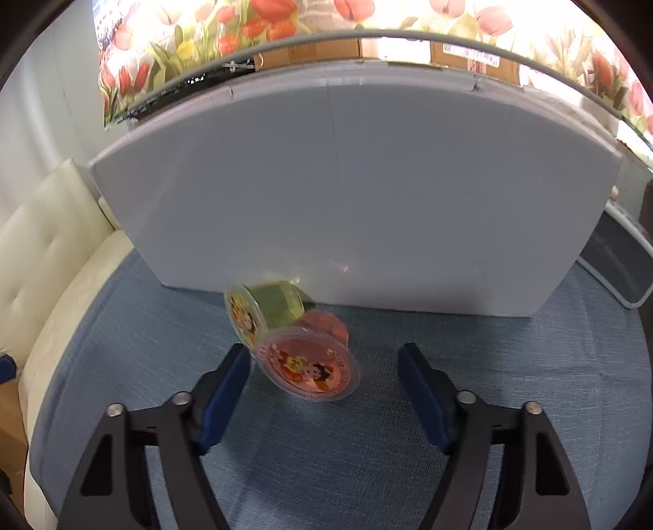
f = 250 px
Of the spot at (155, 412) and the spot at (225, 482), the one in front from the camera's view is the spot at (155, 412).
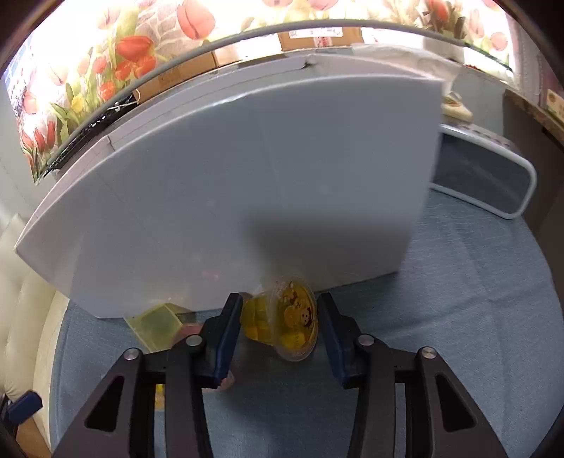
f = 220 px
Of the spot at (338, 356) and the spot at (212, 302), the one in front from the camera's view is the spot at (338, 356).
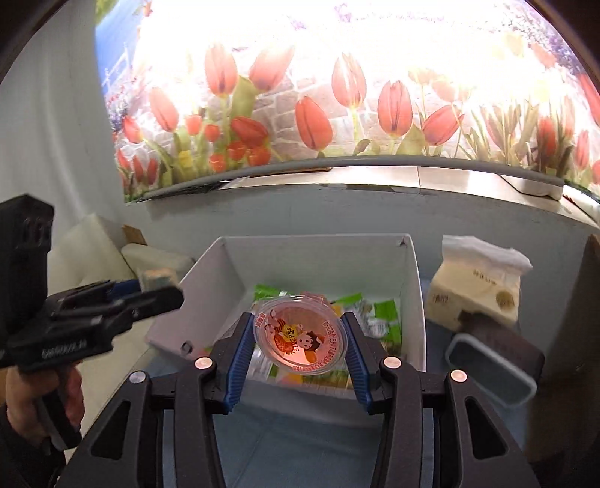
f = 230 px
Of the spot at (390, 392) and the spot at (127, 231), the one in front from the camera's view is the spot at (390, 392).
